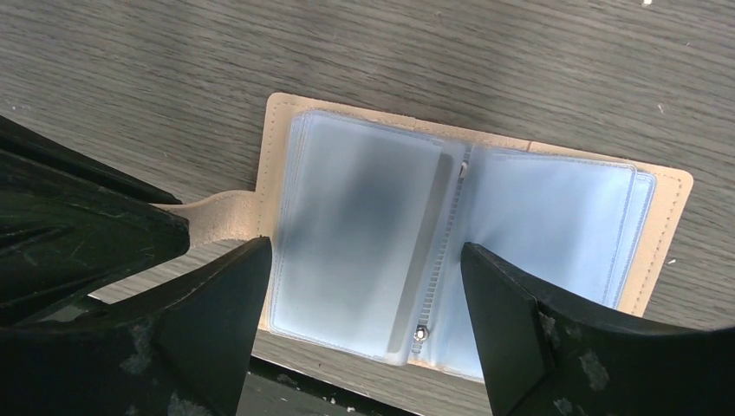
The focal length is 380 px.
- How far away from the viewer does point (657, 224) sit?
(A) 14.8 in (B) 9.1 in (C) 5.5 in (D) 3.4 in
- C
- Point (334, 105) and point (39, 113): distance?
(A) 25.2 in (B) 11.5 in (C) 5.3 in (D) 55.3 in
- C
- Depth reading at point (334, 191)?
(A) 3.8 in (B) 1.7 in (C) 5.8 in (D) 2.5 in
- C
